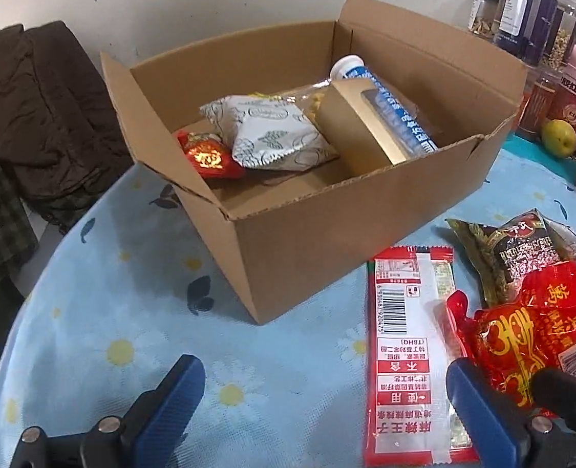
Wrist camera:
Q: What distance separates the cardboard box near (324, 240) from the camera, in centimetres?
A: The distance between the lens and the cardboard box near (324, 240) is 14.0 cm.
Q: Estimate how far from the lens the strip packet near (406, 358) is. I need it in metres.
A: The camera is separated from the strip packet near (406, 358) by 0.143 m.
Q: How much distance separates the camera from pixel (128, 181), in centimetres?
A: From the lens, pixel (128, 181) is about 25.0 cm away.
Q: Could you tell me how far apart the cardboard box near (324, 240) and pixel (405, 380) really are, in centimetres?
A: Going straight from the cardboard box near (324, 240) to pixel (405, 380) covers 8.1 cm.
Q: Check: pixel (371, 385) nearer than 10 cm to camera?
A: no
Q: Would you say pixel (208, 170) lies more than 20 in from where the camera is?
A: no
